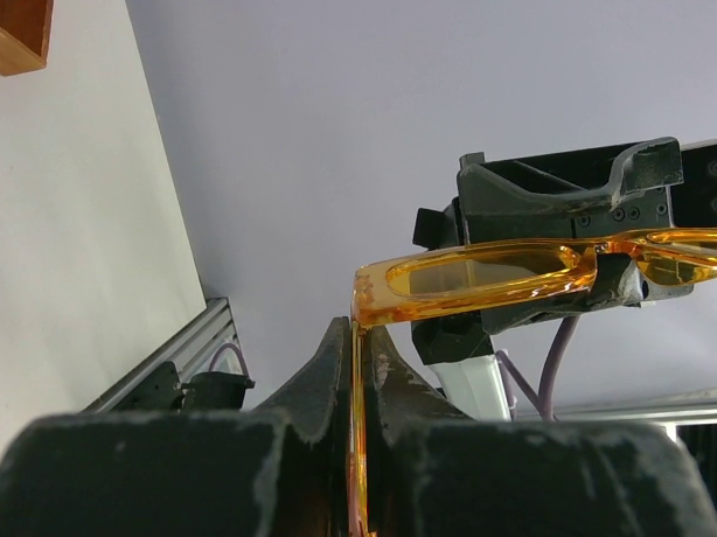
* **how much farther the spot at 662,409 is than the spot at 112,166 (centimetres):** 20.8
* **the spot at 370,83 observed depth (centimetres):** 68.2
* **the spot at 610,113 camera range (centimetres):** 65.5
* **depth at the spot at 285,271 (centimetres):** 79.5
